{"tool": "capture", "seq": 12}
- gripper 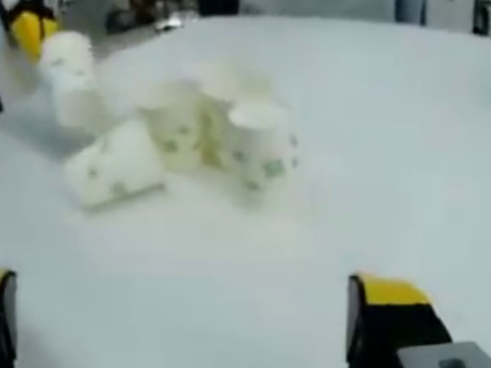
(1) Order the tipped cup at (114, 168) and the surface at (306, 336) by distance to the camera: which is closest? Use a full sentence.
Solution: Of the tipped cup at (114, 168) and the surface at (306, 336), the camera is closer to the surface at (306, 336).
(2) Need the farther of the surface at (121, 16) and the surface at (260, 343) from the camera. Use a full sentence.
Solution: Between the surface at (121, 16) and the surface at (260, 343), the one lying at greater depth is the surface at (121, 16).
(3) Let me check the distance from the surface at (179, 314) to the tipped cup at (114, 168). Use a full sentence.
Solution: The distance separating the surface at (179, 314) and the tipped cup at (114, 168) is roughly 5.7 in.
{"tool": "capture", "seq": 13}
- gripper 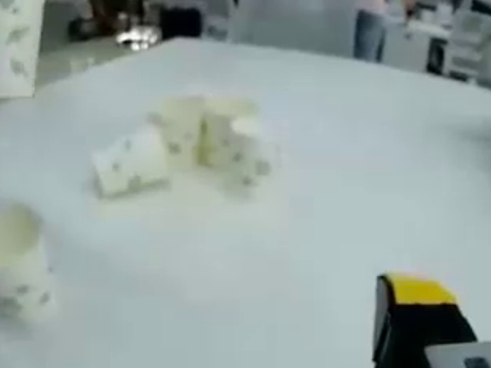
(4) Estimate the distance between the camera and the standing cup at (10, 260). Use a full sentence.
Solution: The distance from the camera to the standing cup at (10, 260) comes out to 6.9 in.
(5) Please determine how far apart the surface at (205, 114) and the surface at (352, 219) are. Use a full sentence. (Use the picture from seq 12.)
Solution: The surface at (205, 114) and the surface at (352, 219) are 6.5 in apart.
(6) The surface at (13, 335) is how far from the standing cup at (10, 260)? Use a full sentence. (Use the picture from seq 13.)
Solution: The Euclidean distance from the standing cup at (10, 260) to the surface at (13, 335) measures 3.2 in.
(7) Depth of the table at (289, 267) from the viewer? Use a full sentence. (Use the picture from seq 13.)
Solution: Seen from the camera, the table at (289, 267) lies at a depth of 12.0 in.
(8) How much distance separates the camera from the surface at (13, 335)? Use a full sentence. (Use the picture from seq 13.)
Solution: Seen from the camera, the surface at (13, 335) lies at a depth of 7.9 in.
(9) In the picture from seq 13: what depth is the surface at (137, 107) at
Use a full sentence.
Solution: In camera coordinates, the surface at (137, 107) has a depth of 23.5 in.
